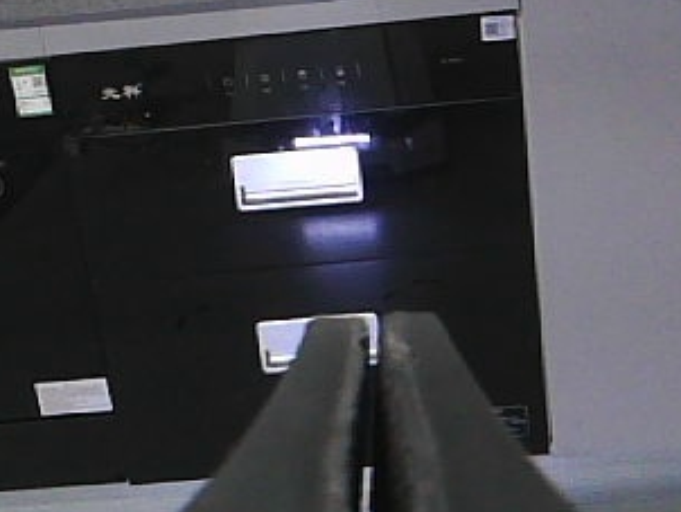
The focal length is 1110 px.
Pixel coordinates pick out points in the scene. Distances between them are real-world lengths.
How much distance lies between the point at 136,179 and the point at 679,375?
0.768 metres

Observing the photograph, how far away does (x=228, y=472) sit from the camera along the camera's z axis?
8.6 cm

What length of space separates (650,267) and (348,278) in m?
0.395

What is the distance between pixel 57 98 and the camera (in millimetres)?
1414

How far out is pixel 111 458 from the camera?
5.378 feet

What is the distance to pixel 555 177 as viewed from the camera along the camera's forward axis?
1.411m

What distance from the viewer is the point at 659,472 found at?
5.245 feet

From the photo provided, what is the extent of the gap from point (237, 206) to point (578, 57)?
47.6cm

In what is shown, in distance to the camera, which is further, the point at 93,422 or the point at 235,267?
the point at 93,422

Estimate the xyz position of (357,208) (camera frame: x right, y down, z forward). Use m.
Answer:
(0.022, -0.061, 1.453)

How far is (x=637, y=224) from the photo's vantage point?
1.429 m

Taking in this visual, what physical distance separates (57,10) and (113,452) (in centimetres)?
63.9

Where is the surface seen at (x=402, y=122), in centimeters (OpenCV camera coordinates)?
(7.8, -16.7, 139.8)

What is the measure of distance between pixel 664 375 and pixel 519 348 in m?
0.197

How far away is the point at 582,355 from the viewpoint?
1.518 m

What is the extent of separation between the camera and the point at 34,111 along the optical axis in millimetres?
1422

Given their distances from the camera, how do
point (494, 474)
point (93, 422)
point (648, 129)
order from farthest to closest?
point (93, 422)
point (648, 129)
point (494, 474)

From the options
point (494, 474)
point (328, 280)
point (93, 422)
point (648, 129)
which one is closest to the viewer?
point (494, 474)

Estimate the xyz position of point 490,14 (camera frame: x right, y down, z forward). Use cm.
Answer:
(18.2, -29.3, 133.1)

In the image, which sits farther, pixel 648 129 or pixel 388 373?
pixel 648 129

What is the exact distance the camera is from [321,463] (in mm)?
88

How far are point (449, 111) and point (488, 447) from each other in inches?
51.86

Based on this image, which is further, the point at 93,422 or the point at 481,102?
the point at 93,422
